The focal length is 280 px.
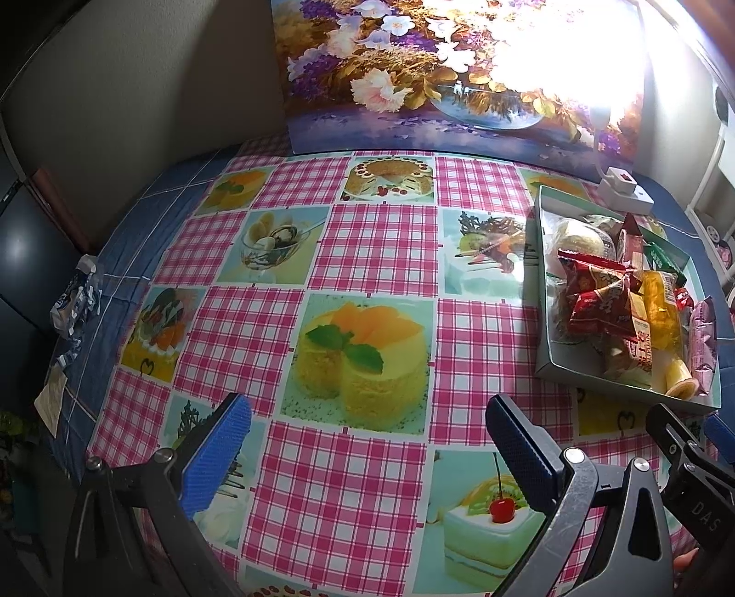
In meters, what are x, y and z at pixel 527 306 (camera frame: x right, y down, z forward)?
(0.148, -0.009, 0.230)

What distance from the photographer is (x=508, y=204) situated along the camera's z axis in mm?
296

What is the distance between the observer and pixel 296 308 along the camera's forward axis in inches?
10.17

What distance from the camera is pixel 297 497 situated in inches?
6.88

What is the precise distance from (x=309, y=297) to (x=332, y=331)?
45 millimetres

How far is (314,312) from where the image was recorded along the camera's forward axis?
0.832ft

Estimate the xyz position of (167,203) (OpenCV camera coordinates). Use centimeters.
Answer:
(-38.9, -22.0, 42.0)

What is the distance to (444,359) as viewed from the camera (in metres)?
0.217

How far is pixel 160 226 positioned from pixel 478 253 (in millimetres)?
502

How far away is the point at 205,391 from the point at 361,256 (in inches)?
7.95

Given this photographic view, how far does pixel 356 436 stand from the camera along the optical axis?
196mm

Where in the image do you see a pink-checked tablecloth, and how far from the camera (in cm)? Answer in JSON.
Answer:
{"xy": [376, 247], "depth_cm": 28.2}

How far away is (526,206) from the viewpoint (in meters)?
0.293

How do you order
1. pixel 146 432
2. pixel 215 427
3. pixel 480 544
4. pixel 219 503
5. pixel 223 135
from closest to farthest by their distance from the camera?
pixel 215 427 → pixel 480 544 → pixel 219 503 → pixel 146 432 → pixel 223 135

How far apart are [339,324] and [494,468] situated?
0.571 ft

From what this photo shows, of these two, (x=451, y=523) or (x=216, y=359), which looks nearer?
(x=451, y=523)

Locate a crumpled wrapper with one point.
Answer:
[76, 298]

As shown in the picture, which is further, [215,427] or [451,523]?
[451,523]

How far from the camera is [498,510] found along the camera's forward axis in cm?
15.2
